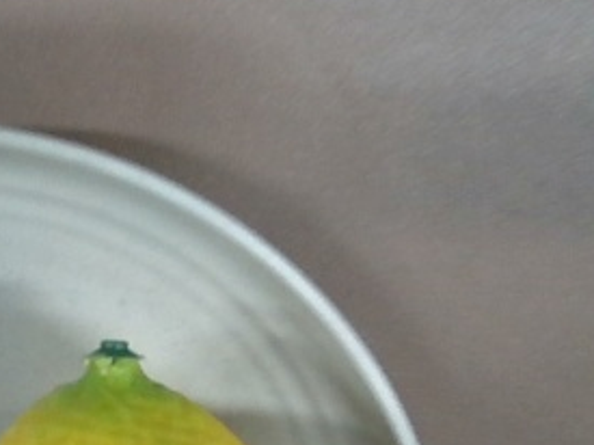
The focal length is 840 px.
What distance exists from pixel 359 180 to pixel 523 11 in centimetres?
4.4

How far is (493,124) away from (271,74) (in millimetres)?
44

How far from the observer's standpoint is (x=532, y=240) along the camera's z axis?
172 mm

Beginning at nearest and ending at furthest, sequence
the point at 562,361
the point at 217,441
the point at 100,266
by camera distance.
the point at 217,441 < the point at 100,266 < the point at 562,361

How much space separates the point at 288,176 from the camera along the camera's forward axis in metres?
0.162

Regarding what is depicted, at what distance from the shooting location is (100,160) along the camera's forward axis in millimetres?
138

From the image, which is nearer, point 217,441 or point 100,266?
point 217,441

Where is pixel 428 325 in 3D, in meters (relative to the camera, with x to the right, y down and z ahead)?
(0.026, 0.020, 0.172)

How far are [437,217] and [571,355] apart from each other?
1.59 inches

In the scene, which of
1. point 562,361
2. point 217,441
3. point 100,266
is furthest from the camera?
point 562,361

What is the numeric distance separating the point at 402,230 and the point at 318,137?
25 millimetres

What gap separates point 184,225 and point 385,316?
48 mm

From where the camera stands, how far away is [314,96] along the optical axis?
0.526 ft

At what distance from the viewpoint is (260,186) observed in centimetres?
16.2

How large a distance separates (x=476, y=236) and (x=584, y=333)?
0.100 feet

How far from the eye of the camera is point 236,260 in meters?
0.149

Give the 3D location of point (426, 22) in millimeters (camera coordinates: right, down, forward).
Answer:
(24, -38, 161)

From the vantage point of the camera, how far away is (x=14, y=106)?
0.501ft

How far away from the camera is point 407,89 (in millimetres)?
162

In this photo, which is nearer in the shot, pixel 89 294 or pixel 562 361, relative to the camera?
pixel 89 294

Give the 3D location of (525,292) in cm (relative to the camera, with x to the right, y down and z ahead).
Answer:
(4.5, 1.4, 17.3)

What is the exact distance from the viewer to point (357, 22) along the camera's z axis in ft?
0.521
